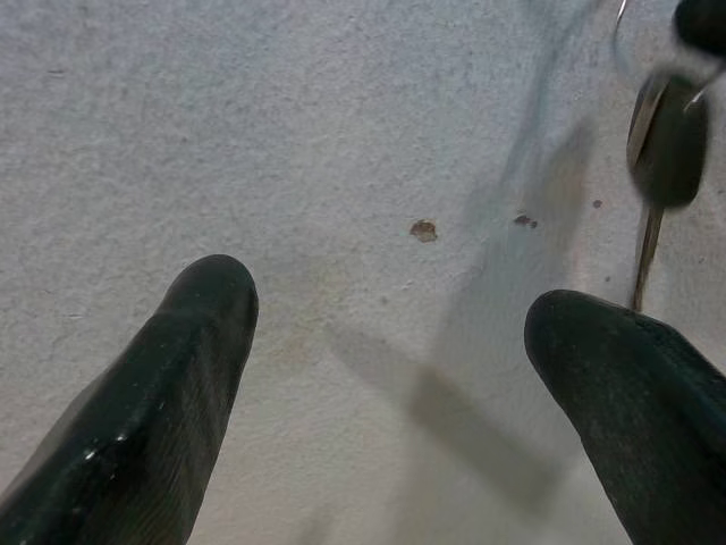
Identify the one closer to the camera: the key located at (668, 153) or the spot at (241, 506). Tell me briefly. The key located at (668, 153), by the look of it.
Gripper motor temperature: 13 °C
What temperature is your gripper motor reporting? My gripper motor is reporting 13 °C.
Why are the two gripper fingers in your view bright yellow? They aren't yellow; they're dark, nearly black.
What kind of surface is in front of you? It is a pale grey, slightly rough surface with a few stains.
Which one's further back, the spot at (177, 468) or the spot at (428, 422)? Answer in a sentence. The spot at (428, 422) is further away.
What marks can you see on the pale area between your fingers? There are a few small brown specks and a faint yellowish stain on it.
